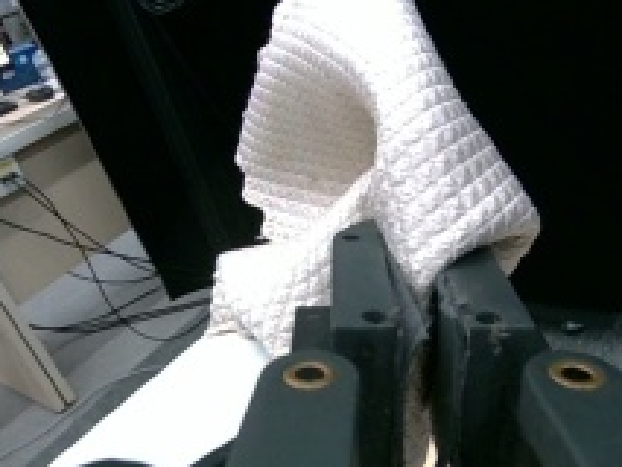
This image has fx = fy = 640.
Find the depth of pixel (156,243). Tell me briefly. The camera is 1.63 m from pixel (156,243).
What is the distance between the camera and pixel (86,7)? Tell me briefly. It's about 1.35 m away.
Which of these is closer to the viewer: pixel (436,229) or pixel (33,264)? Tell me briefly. Pretty sure it's pixel (436,229).
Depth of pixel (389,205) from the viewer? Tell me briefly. It's 0.10 m away.
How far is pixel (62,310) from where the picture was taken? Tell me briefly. It's 2.23 m away.
